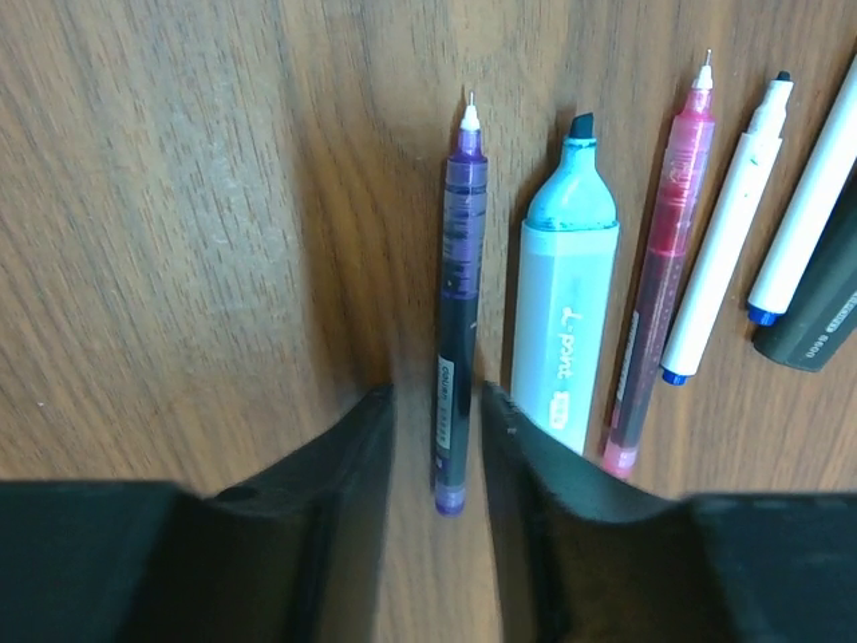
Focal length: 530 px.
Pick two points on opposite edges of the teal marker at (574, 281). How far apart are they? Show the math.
Actual size ≈ 2.3 cm
Edges: (519, 273), (608, 287)
Size in the image = √((608 - 519)² + (287 - 273)²) = 90 px
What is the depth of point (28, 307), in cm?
12.4
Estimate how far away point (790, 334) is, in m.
0.152
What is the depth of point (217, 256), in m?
0.125
